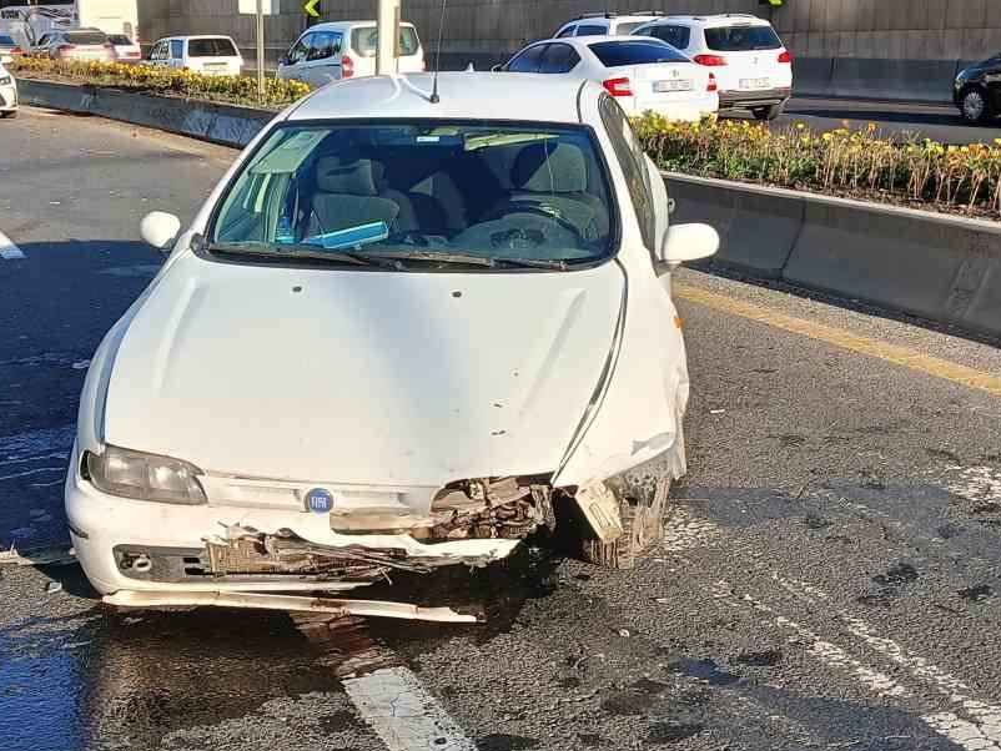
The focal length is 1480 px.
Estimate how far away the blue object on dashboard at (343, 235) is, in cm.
547.3
